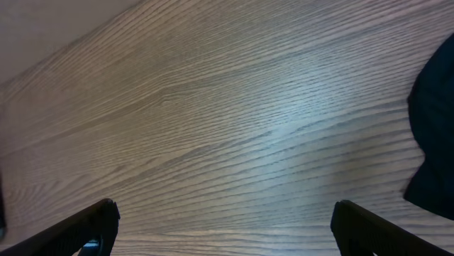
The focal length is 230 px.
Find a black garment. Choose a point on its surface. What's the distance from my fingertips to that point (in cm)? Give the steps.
Where the fingertips would meet: at (224, 211), depth ≈ 9.5 cm
Black garment: at (429, 192), depth ≈ 23.0 cm
Ahead = object depth − fingertip depth = 23.0 − 9.5 = 13.5 cm
Right of the fingertips ≈ 20.6 cm
Down from the fingertips ≈ 3.1 cm
Total distance = √(ahead² + right² + down²) = √(13.5² + 20.6² + 3.1²) = 24.8 cm
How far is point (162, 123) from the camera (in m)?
0.364
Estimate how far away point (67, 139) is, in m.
0.456
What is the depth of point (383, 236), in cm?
6.6
